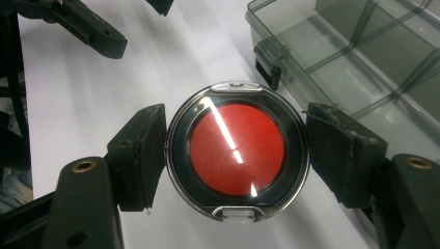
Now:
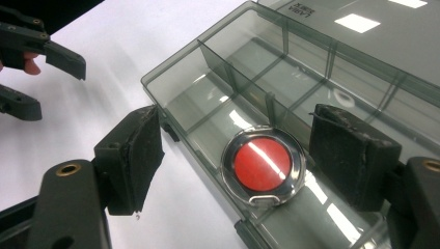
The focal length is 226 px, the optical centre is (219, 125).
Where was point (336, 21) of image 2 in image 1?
out of view
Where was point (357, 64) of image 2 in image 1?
out of view
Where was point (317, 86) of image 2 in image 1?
out of view
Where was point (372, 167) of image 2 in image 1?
on the gripper
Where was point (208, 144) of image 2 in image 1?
hidden
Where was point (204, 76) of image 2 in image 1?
[307, 19]
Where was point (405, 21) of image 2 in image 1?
out of view
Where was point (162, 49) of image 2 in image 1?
out of view
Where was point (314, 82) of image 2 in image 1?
out of view
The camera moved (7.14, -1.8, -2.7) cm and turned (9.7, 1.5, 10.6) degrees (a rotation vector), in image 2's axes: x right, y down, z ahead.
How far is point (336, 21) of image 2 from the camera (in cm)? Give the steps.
In image 1: out of view, so can't triangulate
Estimated depth: about 22.6 cm
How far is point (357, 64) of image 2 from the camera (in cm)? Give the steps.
In image 1: out of view, so can't triangulate
Estimated depth: about 15.8 cm
